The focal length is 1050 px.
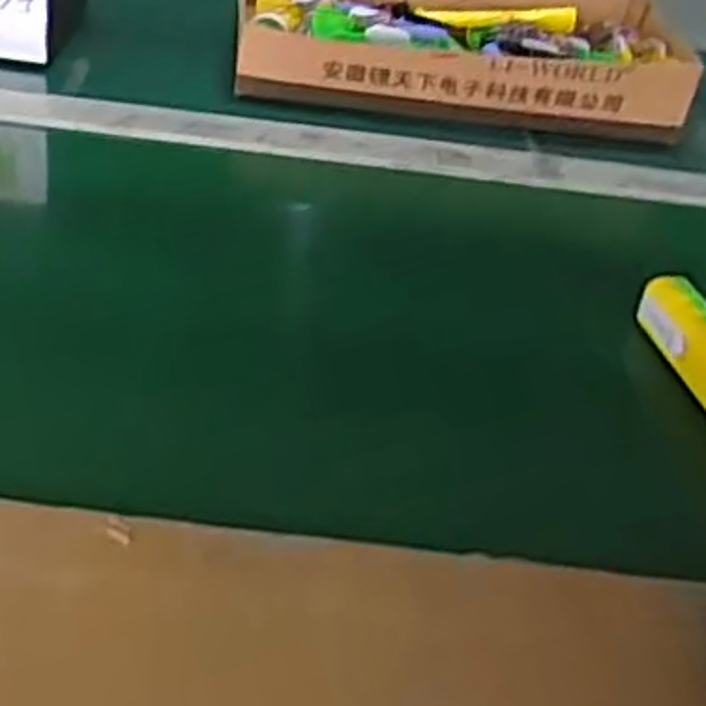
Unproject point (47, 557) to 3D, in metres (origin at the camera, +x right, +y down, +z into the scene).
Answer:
(-0.151, 0.100, 0.523)

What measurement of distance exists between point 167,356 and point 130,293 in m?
0.07

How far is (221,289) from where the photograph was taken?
102.8cm

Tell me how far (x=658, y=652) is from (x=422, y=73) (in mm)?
532

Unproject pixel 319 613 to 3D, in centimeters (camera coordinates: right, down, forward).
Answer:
(-1.8, 12.3, 52.8)

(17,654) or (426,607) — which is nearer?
(17,654)

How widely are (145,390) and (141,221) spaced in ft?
0.55

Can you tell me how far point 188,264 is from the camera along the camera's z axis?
1.03 meters

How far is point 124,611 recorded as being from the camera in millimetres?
509

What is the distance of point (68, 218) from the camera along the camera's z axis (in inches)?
40.12

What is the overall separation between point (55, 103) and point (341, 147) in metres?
0.25

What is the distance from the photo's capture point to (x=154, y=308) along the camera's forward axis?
1.03 meters

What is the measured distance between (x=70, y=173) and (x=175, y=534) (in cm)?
57.3

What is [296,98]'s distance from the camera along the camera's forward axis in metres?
0.92

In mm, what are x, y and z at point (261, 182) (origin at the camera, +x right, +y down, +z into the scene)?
(-90, -167, 1010)

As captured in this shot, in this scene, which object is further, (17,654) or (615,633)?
(615,633)

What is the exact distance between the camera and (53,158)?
1.01 meters

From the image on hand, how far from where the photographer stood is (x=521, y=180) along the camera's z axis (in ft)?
2.89

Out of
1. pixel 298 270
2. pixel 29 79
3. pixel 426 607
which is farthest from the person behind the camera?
pixel 298 270

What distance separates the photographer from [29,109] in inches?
33.37

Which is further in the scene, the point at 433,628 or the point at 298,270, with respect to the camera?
the point at 298,270

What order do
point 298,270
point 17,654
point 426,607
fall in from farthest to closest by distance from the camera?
point 298,270 → point 426,607 → point 17,654

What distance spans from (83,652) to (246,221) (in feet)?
1.93
